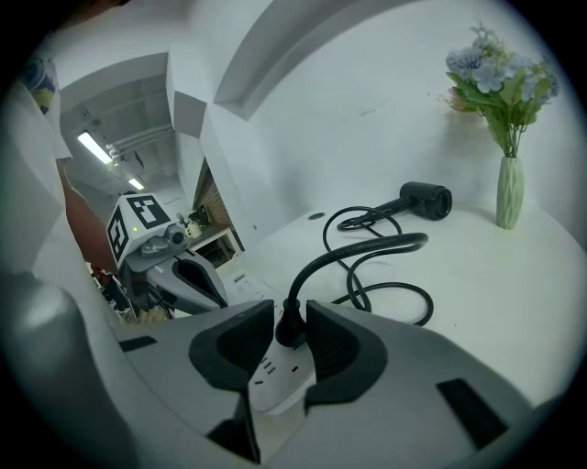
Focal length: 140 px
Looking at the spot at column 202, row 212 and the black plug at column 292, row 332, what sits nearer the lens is the black plug at column 292, row 332.
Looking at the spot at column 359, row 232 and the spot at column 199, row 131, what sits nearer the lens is the spot at column 359, row 232.
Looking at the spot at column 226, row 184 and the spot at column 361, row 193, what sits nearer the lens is the spot at column 361, row 193.
